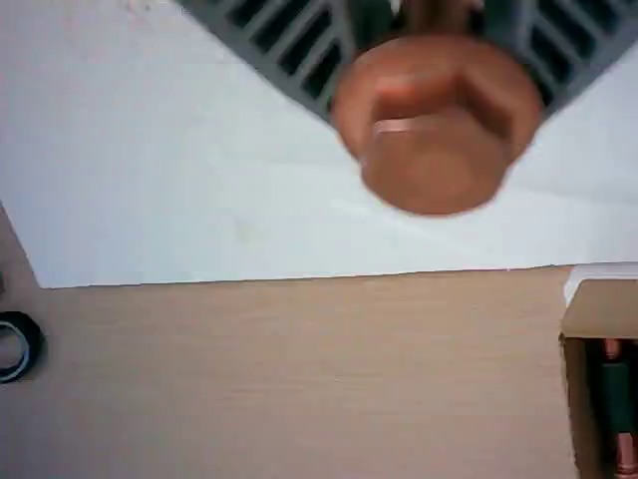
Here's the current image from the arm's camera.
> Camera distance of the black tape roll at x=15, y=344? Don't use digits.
Twenty-eight centimetres
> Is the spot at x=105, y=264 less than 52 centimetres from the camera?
Yes
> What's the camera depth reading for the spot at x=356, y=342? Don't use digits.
Twenty-nine centimetres
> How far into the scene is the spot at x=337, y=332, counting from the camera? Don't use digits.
Twenty-nine centimetres
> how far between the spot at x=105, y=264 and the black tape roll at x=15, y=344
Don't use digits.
Seven centimetres
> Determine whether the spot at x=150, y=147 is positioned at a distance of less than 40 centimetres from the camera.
Yes
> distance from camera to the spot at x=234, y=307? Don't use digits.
Twenty-nine centimetres
